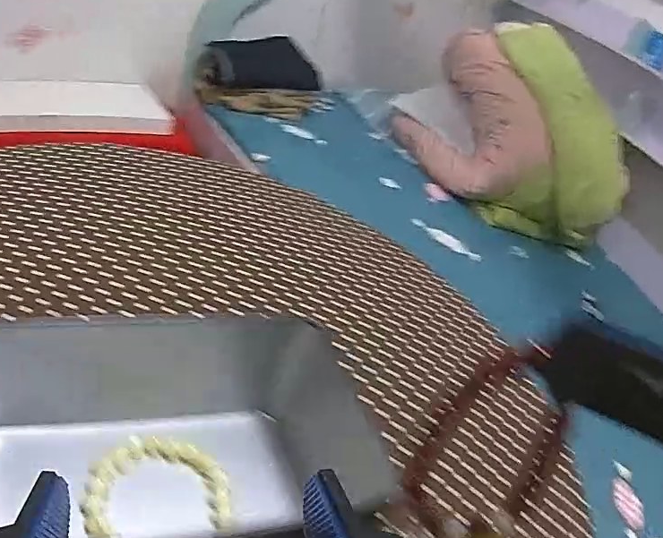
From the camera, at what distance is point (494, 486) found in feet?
0.990

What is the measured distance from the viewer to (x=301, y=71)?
1579mm

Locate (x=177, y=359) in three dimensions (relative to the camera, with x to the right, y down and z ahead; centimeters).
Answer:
(-6.4, 3.8, 22.3)

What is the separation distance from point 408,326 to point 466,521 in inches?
6.26

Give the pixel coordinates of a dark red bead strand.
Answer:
[449,417]

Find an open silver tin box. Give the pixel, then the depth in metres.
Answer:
[117, 372], 0.214 metres

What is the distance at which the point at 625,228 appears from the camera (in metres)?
1.683

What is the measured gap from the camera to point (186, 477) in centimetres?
22.9

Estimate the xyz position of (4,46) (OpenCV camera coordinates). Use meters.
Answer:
(-0.893, -0.692, 1.320)

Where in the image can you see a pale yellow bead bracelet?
[158,484]

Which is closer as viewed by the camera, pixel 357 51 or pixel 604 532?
pixel 604 532

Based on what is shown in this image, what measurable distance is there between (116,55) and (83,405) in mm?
1592

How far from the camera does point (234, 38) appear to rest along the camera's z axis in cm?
166.1

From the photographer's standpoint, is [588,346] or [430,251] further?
[430,251]

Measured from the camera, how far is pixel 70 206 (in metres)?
0.374

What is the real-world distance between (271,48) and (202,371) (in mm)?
1515

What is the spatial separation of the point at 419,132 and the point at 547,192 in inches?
17.01

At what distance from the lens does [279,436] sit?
0.885 ft

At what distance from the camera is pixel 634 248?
5.435ft

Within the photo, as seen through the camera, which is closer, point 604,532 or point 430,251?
point 604,532
